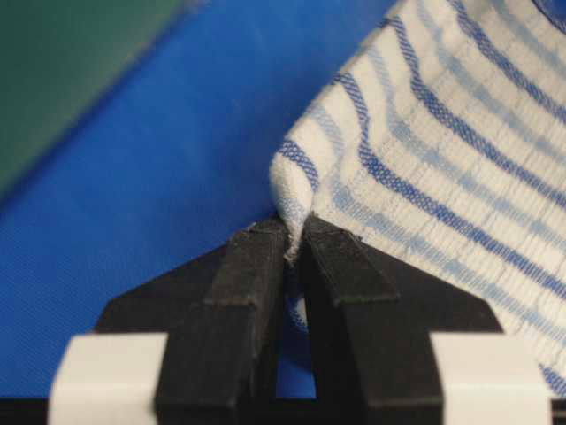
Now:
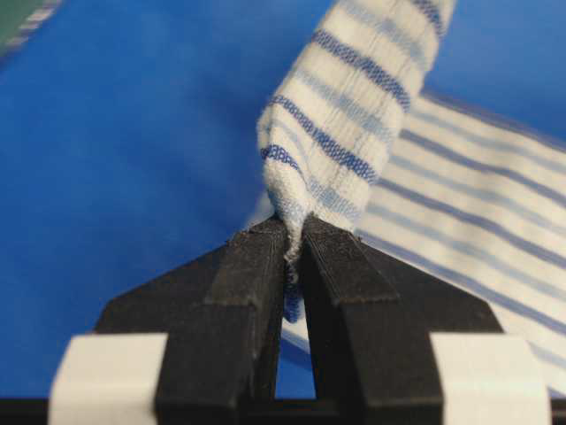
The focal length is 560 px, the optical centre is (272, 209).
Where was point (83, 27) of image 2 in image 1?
out of view
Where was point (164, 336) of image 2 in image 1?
on the gripper
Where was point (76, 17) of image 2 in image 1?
out of view
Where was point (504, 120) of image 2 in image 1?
out of view
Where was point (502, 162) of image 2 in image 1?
out of view
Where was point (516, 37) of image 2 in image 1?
out of view
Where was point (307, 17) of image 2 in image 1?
out of view
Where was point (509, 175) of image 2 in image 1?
out of view
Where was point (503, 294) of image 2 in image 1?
out of view
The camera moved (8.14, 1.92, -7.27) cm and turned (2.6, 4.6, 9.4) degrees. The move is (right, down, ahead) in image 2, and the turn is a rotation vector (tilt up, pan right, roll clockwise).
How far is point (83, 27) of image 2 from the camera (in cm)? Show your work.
In image 1: out of view, so can't triangulate
Estimated depth ≈ 28.8 cm
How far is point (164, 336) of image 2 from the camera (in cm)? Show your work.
In image 1: it moves with the camera, so can't triangulate
Estimated depth ≈ 7.4 cm
